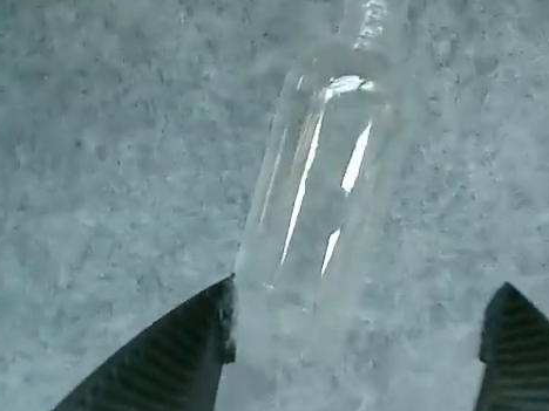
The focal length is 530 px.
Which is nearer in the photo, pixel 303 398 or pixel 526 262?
pixel 526 262

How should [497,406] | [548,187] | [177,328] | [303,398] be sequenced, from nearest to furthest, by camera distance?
[497,406] → [177,328] → [548,187] → [303,398]

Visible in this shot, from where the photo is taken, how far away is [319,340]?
0.629 feet

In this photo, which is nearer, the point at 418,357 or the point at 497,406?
the point at 497,406

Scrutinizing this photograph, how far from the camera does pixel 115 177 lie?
19.3 cm

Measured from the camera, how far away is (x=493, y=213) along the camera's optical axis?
17.5cm

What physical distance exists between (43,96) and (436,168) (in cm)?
14.0

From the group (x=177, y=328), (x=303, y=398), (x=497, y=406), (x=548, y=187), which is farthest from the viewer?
(x=303, y=398)

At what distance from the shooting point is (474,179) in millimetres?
174

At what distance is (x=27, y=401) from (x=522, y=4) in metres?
0.233

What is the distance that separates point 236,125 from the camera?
183 mm

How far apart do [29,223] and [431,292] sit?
0.493ft

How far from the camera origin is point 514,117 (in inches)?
6.65

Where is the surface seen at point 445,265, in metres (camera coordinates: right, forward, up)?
(0.058, 0.180, -0.020)

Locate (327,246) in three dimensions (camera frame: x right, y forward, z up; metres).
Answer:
(0.019, 0.185, -0.014)

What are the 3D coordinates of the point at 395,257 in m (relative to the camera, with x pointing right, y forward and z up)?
(0.042, 0.182, -0.018)

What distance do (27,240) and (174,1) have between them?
0.346 feet

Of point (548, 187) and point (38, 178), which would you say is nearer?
point (548, 187)

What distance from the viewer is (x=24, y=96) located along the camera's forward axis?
0.193m

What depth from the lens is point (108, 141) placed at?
191 millimetres

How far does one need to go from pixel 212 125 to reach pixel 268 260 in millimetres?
51

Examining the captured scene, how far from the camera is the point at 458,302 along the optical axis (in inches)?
7.15

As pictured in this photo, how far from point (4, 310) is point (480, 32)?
7.94 inches
